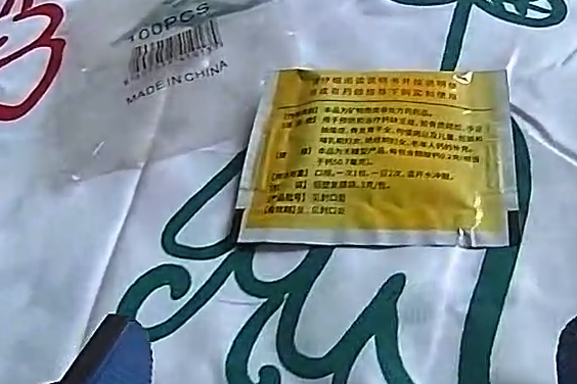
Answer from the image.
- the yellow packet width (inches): 2.9
